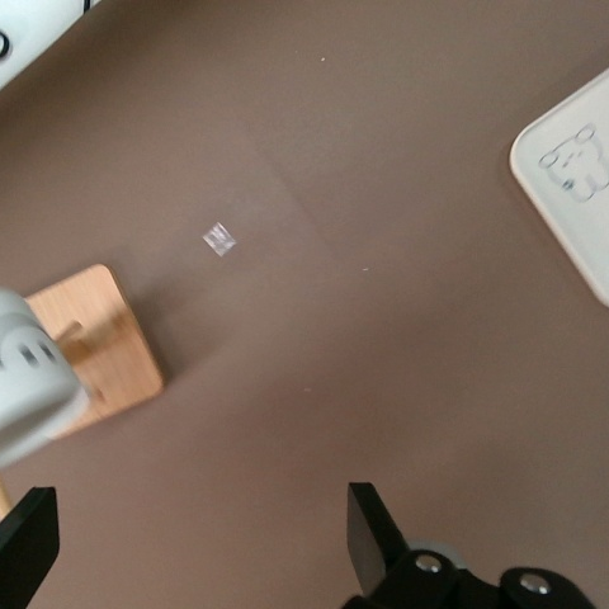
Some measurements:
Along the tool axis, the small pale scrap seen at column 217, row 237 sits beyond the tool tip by 0.39 m.
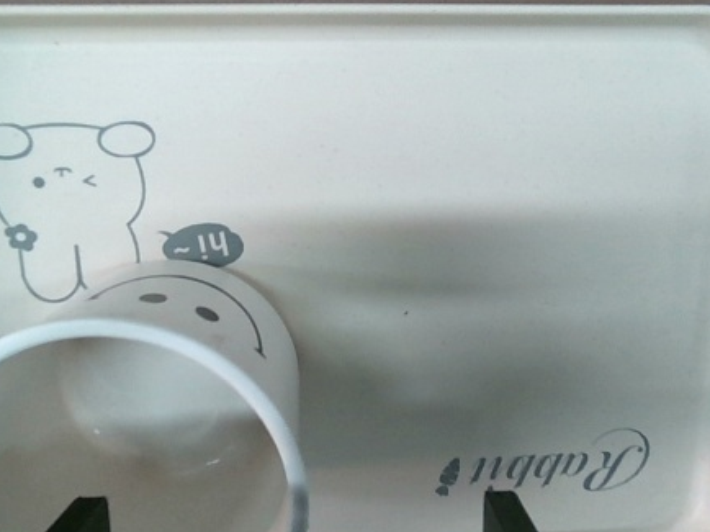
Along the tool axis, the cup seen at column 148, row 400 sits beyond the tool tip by 0.07 m.
